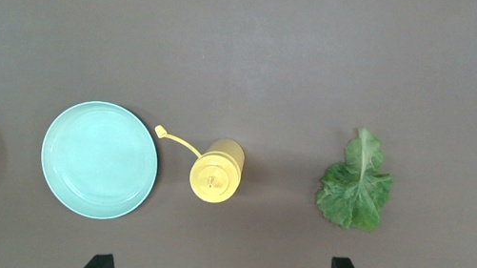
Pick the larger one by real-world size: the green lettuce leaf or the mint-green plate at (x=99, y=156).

mint-green plate

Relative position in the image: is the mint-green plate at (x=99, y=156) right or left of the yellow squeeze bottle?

left

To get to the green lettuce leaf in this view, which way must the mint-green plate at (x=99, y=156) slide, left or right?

right

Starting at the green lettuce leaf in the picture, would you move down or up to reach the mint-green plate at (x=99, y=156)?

up

